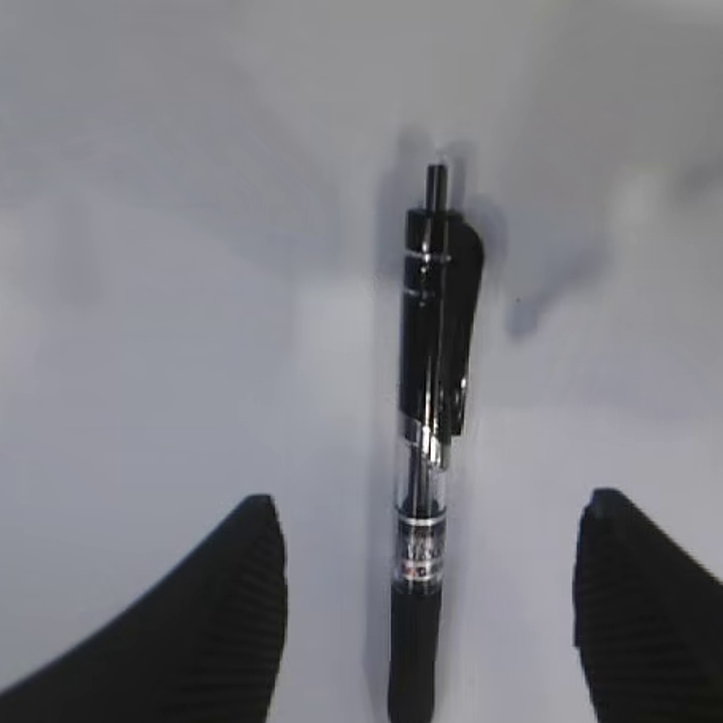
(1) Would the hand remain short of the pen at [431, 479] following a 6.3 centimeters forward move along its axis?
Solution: No
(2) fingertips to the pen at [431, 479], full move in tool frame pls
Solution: Right 0.2 centimeters, then down 2.1 centimeters, then forward 4.2 centimeters
